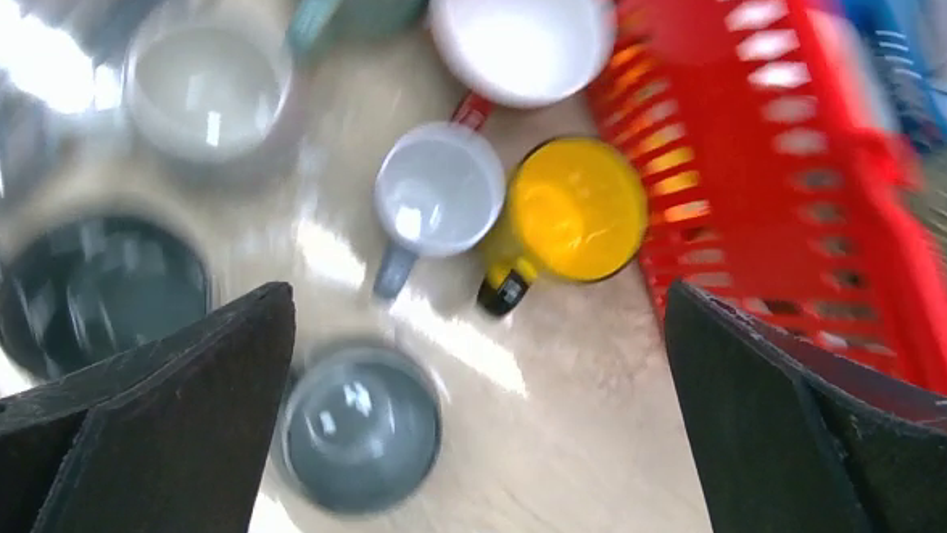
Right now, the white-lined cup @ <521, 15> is 318 mm from the gripper tips.
